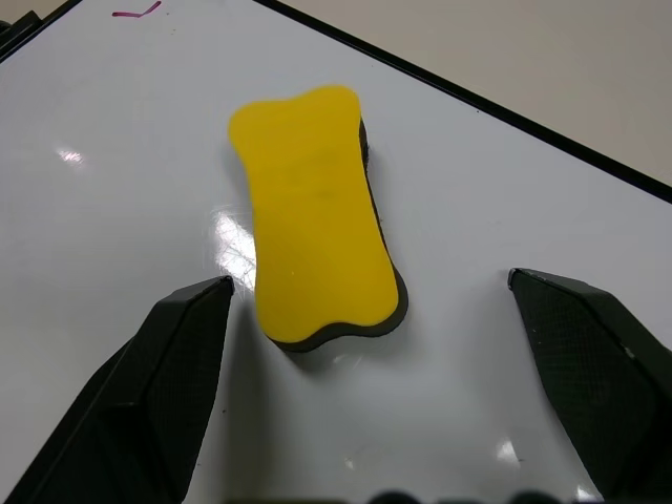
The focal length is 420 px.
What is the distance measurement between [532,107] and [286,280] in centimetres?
9.3

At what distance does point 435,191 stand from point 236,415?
0.257ft

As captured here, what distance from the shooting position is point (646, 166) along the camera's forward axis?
0.11m

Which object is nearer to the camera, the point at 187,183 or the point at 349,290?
the point at 349,290

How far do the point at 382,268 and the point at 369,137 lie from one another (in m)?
0.05

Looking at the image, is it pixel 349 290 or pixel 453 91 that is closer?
pixel 349 290

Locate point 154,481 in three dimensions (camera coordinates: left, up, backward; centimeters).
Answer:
(2.8, -3.6, -6.5)

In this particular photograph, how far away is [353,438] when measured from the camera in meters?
0.09

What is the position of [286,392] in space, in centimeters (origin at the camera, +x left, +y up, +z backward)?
(1.1, -3.4, -9.9)

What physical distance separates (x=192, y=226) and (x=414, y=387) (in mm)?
77

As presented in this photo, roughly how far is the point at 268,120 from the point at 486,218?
0.214 ft

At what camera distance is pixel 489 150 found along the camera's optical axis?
0.12 metres

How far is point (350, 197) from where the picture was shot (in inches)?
3.96

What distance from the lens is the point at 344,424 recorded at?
0.311ft

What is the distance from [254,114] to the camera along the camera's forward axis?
0.12 metres

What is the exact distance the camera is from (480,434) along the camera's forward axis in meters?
0.09

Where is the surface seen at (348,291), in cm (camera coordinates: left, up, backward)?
(-0.4, -0.9, -9.1)

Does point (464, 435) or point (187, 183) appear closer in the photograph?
point (464, 435)

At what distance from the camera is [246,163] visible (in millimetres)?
109

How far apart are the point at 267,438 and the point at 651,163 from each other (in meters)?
0.12

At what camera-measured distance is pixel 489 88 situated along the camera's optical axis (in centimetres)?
13.1
